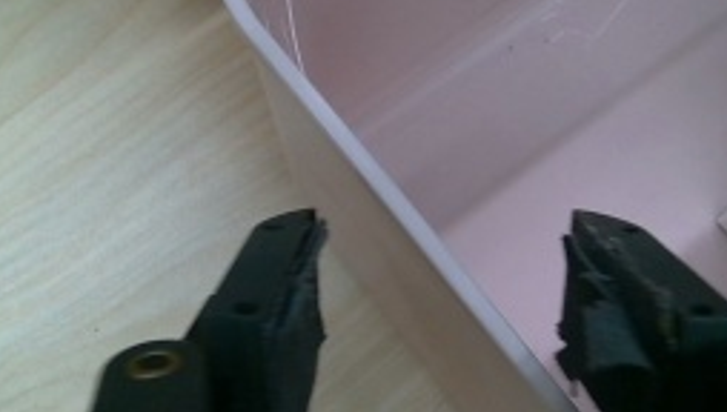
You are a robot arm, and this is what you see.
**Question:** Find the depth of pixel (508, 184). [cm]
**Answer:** I'd estimate 21.7 centimetres.

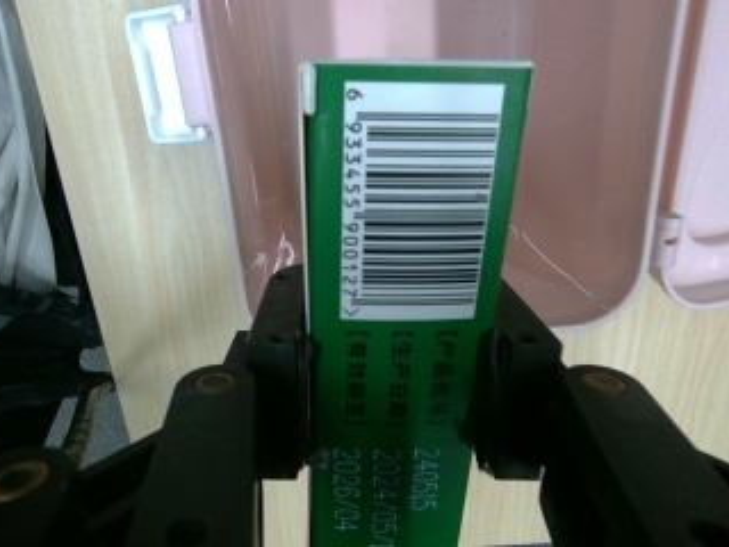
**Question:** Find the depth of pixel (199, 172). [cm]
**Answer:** I'd estimate 29.4 centimetres.

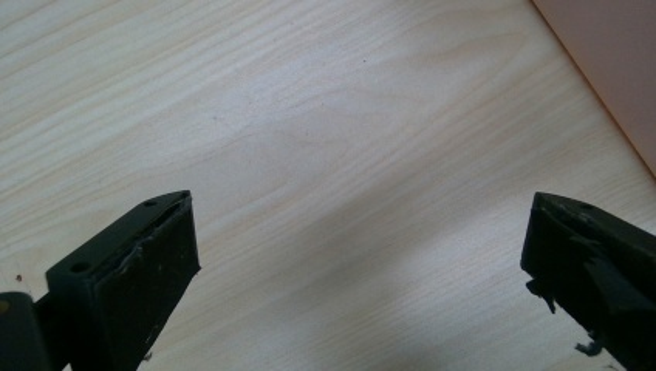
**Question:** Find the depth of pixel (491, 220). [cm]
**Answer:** I'd estimate 14.9 centimetres.

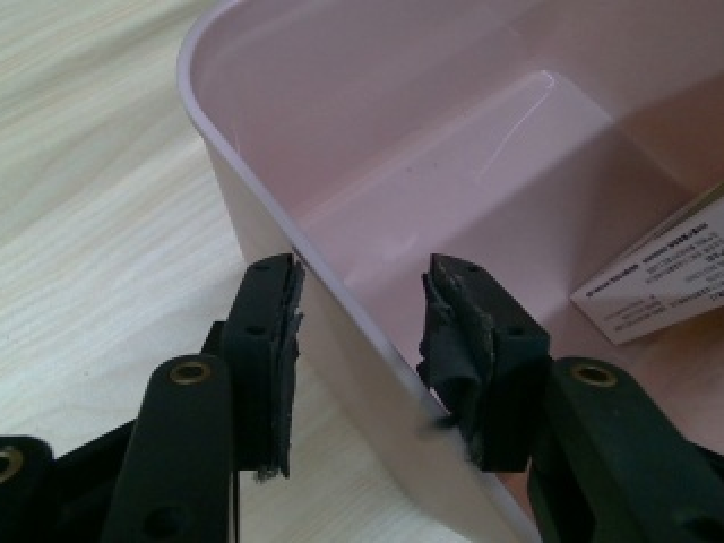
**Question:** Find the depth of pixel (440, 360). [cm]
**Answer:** I'd estimate 7.9 centimetres.

